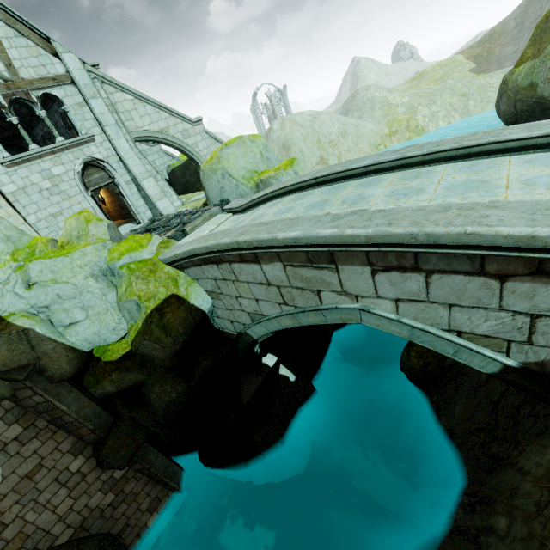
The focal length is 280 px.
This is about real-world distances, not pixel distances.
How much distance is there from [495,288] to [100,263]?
27.2ft

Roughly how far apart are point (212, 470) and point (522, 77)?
611 inches

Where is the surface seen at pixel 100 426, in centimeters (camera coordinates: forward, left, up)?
(820, 521, -452)

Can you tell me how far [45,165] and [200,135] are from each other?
7774 mm

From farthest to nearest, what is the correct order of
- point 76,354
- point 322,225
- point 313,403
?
point 313,403 → point 76,354 → point 322,225

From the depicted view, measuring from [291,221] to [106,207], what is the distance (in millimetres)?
17006

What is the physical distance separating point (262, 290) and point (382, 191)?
3059 mm

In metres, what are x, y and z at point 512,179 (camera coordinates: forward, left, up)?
(4.05, -3.50, 1.41)

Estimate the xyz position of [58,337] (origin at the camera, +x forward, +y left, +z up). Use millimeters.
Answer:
(7301, 5761, -1654)

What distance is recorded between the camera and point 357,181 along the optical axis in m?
6.29

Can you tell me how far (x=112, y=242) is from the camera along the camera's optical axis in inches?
303

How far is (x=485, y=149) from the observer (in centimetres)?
480

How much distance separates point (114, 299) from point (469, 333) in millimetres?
7816

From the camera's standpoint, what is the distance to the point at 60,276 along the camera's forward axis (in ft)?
22.6

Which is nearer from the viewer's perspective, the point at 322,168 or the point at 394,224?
the point at 394,224

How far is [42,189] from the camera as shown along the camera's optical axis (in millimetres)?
10586

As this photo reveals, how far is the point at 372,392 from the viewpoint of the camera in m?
12.2

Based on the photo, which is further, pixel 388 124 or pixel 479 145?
pixel 388 124

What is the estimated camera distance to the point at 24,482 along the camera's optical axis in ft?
23.6

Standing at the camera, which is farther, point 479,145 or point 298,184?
point 298,184

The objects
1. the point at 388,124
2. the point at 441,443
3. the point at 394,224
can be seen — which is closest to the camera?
the point at 394,224

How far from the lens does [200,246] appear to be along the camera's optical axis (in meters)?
5.84

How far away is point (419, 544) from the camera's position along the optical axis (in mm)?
7121
